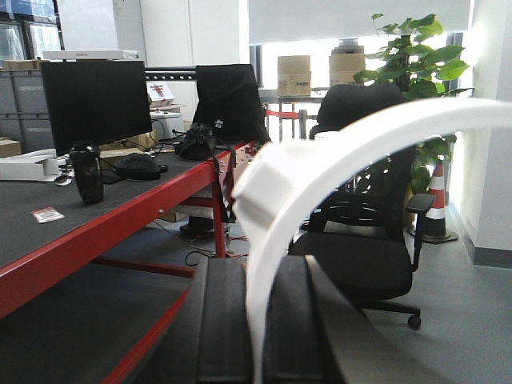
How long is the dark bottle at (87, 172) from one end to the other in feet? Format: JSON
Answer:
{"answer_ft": 0.7}
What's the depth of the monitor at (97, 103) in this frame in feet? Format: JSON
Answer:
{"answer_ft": 5.0}
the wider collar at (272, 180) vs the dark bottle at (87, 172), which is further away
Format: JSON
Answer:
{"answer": "dark bottle"}
